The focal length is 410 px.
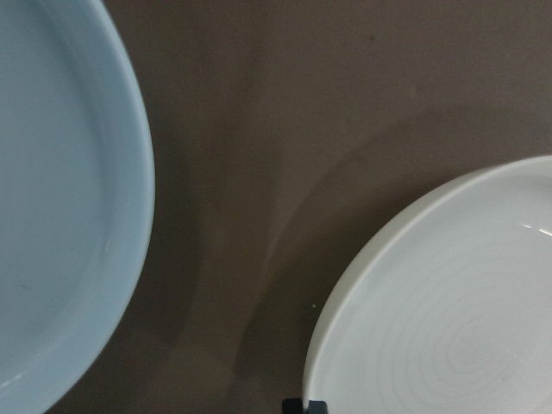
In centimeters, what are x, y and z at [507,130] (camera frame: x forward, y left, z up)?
(16.7, -9.5, 3.5)

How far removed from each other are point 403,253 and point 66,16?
13.2 centimetres

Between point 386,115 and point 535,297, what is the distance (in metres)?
0.104

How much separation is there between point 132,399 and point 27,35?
0.127m

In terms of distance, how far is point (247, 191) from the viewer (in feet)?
0.473

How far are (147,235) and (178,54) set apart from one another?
57 millimetres

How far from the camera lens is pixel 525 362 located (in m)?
0.184

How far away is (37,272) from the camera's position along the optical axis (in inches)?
4.89

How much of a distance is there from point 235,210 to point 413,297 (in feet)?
0.259

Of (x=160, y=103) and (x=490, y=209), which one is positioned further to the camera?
(x=490, y=209)

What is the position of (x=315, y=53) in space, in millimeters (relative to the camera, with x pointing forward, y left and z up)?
(138, -13, 55)

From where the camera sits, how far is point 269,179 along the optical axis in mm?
145

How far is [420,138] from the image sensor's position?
157 millimetres

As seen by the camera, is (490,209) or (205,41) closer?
(205,41)

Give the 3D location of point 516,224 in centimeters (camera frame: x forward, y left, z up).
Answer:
(16.2, -9.6, -0.4)

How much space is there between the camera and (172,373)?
15.5 cm

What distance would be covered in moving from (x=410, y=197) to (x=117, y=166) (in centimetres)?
11.0

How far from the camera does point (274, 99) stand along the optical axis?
13.8 cm

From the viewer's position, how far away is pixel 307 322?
16.5 cm

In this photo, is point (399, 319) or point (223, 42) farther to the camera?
point (399, 319)

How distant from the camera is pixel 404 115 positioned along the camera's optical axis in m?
0.153
